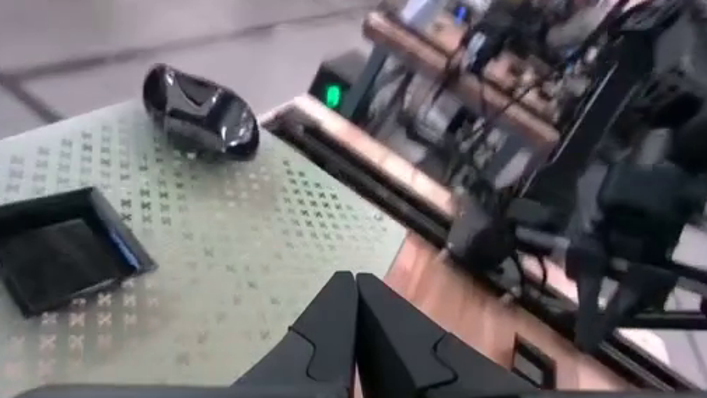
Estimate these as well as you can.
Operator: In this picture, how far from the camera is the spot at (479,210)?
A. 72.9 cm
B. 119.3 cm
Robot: A
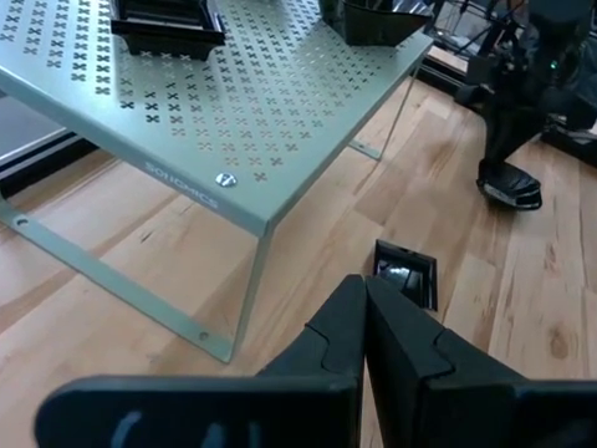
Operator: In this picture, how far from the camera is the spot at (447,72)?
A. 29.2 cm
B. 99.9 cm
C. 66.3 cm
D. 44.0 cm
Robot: C
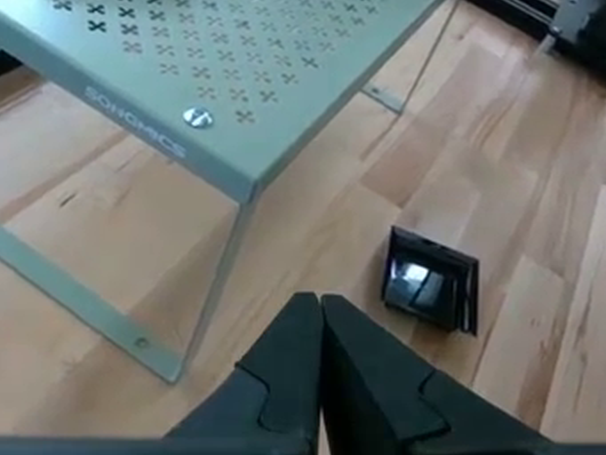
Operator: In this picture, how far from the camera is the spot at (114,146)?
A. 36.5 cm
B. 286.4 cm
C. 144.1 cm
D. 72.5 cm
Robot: A
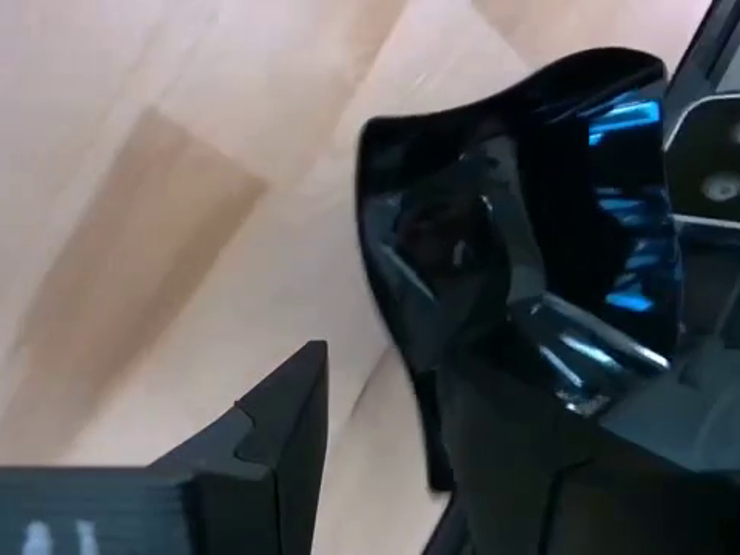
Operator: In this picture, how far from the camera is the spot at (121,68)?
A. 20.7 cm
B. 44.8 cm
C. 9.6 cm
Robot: C
